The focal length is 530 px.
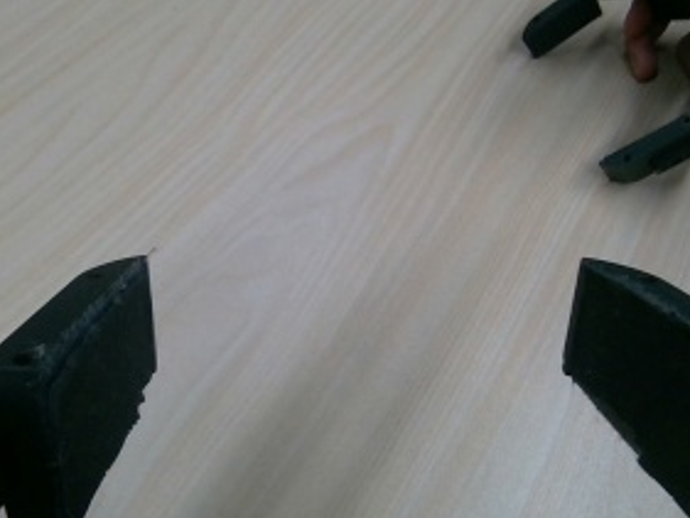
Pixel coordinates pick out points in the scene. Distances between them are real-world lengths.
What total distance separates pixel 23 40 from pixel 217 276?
191mm

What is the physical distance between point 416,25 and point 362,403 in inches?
8.95

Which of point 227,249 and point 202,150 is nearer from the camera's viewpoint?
point 227,249

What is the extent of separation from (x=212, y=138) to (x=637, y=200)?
21.1cm

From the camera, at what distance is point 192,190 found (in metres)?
0.247

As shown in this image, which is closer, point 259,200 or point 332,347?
point 332,347

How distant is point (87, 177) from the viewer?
0.804 ft

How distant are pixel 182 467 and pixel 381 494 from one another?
7.2 cm

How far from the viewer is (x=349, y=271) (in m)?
0.234

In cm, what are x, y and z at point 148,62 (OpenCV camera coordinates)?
(-10.8, -10.8, 28.5)

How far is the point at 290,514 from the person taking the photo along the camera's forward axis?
0.186 m

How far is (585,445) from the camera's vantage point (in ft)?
0.681

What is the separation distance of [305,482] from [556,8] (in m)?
0.274

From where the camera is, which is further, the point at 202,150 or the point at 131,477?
the point at 202,150

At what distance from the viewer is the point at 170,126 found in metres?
0.265

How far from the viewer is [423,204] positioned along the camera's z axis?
0.833 ft

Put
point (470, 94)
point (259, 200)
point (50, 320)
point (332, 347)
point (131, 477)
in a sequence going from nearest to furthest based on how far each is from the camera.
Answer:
point (50, 320) → point (131, 477) → point (332, 347) → point (259, 200) → point (470, 94)

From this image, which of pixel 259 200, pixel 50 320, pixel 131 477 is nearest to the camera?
pixel 50 320

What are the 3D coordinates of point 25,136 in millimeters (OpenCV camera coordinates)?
(-159, -61, 254)

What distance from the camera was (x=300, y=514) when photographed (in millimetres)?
186

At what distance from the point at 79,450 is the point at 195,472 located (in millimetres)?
133

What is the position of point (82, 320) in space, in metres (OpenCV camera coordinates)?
(-0.037, 0.009, 0.072)

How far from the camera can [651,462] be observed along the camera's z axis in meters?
0.080
